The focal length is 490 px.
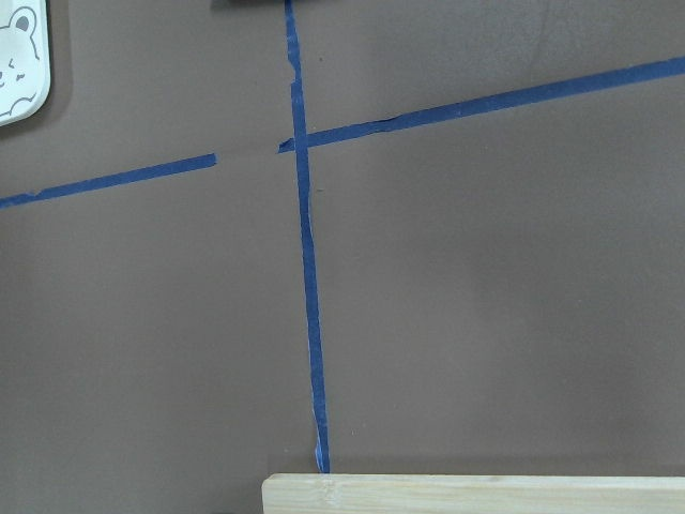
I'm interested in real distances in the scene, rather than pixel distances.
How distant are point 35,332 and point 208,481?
0.698ft

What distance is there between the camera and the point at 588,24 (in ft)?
0.996

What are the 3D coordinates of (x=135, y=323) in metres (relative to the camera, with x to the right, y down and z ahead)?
(-0.172, 0.056, 0.408)

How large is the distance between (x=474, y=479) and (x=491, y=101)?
0.237m

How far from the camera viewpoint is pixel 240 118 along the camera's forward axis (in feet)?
1.259

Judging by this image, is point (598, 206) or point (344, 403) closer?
point (598, 206)

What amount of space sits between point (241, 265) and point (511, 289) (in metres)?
0.195

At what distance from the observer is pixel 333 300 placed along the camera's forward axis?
0.351 meters

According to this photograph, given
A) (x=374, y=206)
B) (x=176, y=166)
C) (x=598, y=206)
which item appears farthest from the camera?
(x=176, y=166)

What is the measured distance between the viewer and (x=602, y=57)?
0.300m

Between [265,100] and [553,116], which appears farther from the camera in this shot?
[265,100]

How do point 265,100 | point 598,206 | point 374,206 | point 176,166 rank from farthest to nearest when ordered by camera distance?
point 176,166 → point 265,100 → point 374,206 → point 598,206

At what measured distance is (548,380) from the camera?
30.2 centimetres

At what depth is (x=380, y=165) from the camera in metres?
0.344

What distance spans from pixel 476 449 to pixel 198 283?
23.5 cm

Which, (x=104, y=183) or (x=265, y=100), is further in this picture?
(x=104, y=183)

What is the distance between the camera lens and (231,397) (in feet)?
1.229

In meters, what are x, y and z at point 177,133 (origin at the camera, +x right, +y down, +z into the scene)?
(-0.136, -0.099, 0.403)

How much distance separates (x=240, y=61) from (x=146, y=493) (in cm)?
35.1

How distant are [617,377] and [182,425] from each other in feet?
1.014

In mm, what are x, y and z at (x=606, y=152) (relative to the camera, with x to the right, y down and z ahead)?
(158, -62, 297)

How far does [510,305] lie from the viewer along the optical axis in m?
0.311

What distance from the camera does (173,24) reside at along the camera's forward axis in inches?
16.14
